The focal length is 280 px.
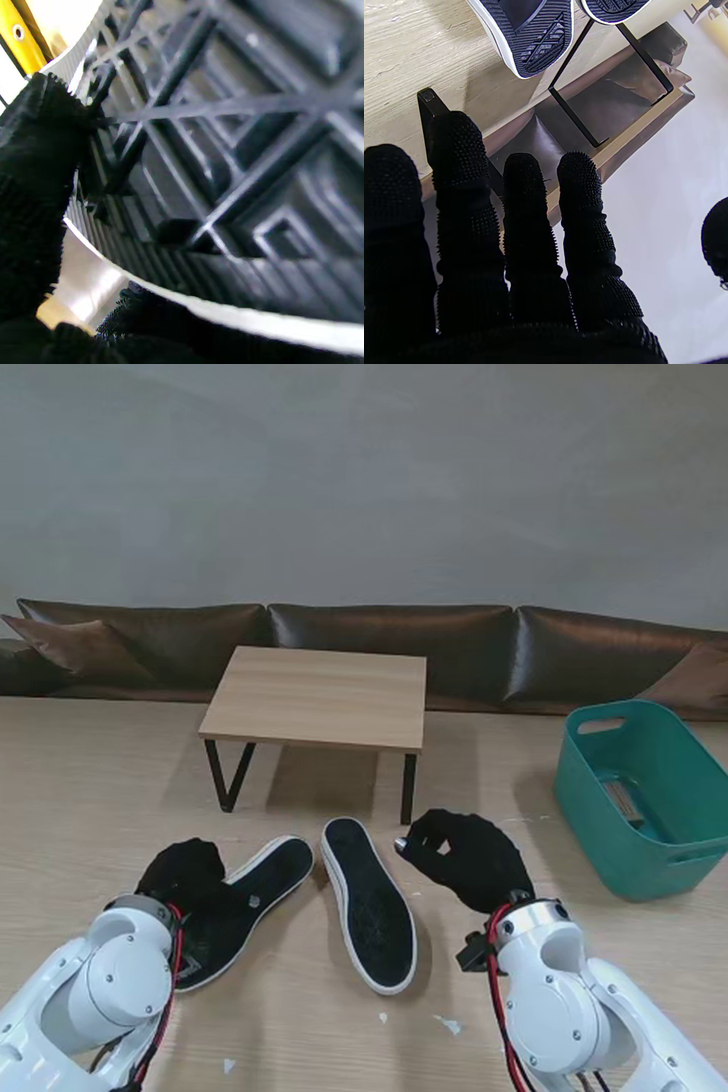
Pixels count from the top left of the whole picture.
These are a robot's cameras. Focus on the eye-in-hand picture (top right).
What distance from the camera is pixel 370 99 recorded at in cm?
21.4

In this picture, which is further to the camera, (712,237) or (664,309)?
(664,309)

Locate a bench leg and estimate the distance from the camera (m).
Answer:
[574,118], 0.559 m

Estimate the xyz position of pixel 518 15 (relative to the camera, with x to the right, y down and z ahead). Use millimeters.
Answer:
(-17, -102, 166)

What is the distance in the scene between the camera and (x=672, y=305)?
0.533m

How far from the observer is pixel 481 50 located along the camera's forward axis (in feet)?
0.906

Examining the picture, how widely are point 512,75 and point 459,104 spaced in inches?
3.55

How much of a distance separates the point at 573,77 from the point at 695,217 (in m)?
0.386

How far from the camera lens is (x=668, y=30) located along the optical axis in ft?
2.474

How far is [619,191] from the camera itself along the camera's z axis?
1.889ft

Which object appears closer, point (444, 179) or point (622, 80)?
point (444, 179)

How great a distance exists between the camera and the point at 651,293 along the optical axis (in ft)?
1.735

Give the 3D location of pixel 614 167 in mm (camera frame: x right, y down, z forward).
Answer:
(141, -31, 590)

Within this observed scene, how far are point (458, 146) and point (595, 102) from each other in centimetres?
57.5

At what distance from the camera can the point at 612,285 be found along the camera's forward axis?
4.51 inches

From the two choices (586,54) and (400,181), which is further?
(586,54)

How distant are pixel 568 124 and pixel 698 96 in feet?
1.154

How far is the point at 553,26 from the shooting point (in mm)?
204
